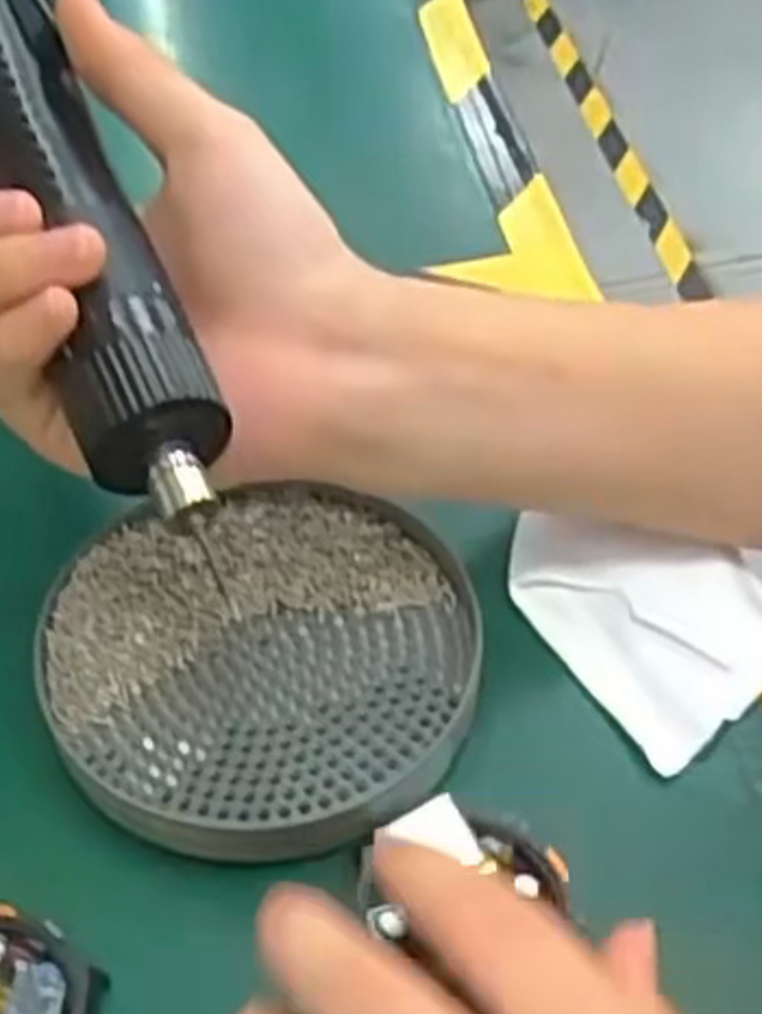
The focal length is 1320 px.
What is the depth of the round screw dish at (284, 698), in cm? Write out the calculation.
Edge pixels: (32, 669), (482, 669)
Real size: about 11.7 cm
Size in pixels = 482 - 32 = 450 px
Depth = focal length * real size / size in pixels = 1320 * 11.7 / 450 = 34.3 cm
